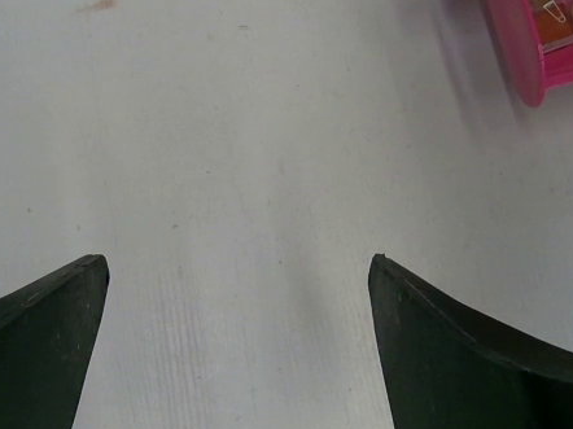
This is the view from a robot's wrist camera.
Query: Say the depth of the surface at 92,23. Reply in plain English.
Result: Roughly 0.354 m.
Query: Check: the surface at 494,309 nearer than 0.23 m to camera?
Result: No.
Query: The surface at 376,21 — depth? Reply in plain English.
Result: Close to 0.343 m.
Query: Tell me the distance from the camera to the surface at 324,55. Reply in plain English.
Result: It's about 0.341 m away.
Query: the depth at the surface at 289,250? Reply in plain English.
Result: The surface at 289,250 sits about 0.321 m away.
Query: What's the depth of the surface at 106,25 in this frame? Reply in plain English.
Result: Around 0.353 m.
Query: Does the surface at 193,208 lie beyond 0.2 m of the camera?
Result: Yes.
